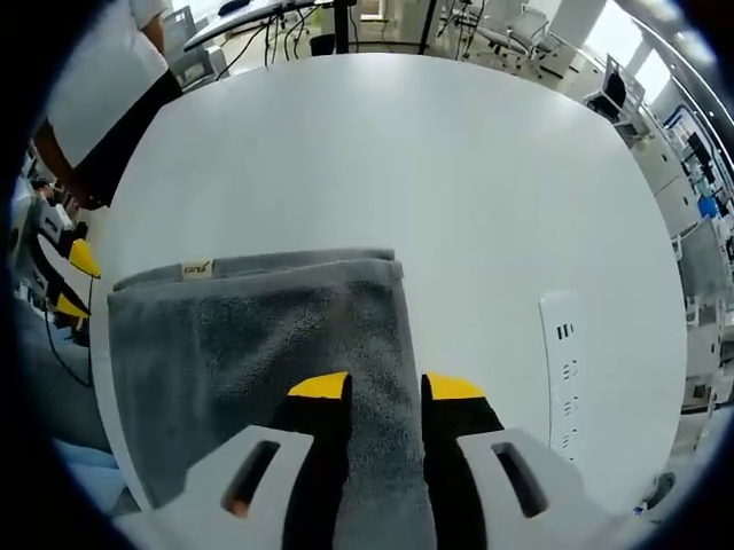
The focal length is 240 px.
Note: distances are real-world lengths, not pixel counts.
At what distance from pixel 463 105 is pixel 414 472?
1.356 ft

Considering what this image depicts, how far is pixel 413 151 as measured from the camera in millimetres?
228

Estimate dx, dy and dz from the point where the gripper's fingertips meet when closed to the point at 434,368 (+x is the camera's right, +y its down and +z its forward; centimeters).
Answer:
(3.2, 2.0, 3.9)

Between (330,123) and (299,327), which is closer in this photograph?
(299,327)

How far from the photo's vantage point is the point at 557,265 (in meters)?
0.199

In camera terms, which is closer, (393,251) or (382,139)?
(393,251)

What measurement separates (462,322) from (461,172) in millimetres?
149

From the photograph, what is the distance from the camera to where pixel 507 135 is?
0.830 feet

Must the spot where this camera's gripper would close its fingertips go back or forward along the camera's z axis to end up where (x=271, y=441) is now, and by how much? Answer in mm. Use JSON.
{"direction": "back", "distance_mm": 74}

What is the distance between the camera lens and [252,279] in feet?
0.574

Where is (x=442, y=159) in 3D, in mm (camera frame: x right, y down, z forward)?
(68, -112, 227)

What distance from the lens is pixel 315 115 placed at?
242mm

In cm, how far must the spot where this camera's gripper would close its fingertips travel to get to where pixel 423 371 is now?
5.0

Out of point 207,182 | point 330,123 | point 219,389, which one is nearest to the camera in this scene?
point 219,389

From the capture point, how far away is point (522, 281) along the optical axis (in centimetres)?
19.2

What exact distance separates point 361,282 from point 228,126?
27.6cm

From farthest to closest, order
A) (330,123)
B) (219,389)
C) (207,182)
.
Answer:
1. (330,123)
2. (207,182)
3. (219,389)

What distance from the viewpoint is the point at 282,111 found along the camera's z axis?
0.800 ft

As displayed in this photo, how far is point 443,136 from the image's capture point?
9.41 inches

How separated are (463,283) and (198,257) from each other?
23.6 cm

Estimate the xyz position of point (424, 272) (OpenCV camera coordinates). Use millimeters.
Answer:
(38, 3, 189)

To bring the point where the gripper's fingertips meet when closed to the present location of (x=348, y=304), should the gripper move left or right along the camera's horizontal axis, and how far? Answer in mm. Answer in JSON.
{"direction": "left", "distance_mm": 32}

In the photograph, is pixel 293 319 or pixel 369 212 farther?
pixel 369 212

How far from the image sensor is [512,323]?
18.0cm

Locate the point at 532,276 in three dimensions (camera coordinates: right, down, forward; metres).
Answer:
(0.146, 0.008, 0.194)

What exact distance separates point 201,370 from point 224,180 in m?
0.187

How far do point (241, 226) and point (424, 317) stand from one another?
0.574ft
